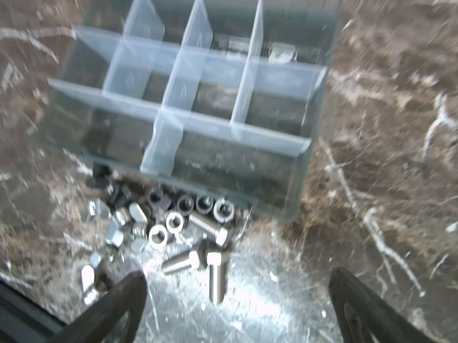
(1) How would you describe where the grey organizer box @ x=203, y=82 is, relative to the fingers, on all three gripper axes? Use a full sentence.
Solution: The displacement from the fingertips to the grey organizer box @ x=203, y=82 in the end-effector frame is 0.042 meters to the left, 0.068 meters up and 0.211 meters forward.
